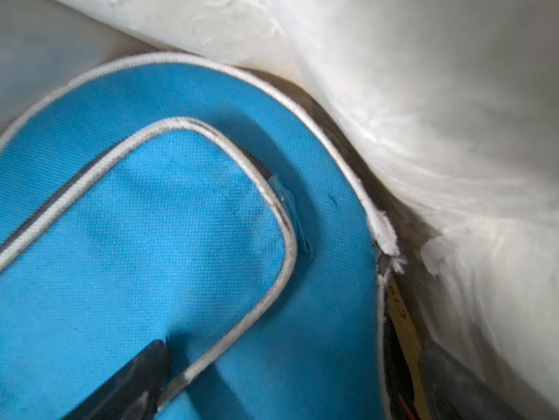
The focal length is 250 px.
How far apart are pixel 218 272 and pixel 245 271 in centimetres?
1.1

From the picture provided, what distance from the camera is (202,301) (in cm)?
10.0

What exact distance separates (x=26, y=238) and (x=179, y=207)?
64mm

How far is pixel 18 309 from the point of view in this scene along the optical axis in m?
0.109

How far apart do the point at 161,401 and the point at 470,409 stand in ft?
0.332

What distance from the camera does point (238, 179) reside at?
4.05 inches

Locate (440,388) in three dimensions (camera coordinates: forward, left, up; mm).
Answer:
(80, -53, -54)

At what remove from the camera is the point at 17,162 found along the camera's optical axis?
0.368 ft

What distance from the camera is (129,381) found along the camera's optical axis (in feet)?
0.251

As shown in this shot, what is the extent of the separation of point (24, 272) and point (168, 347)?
0.068 meters

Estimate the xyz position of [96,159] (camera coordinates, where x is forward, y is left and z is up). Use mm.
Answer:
(107, 75, 19)

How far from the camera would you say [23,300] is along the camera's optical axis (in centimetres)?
10.9

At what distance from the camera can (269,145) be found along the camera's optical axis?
10.7cm

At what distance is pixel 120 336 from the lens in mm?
106

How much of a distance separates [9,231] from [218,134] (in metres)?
0.096

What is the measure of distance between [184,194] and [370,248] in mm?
81

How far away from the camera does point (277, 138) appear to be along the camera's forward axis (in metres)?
0.107

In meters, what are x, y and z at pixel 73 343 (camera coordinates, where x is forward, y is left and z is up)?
(0.108, 0.085, -0.051)
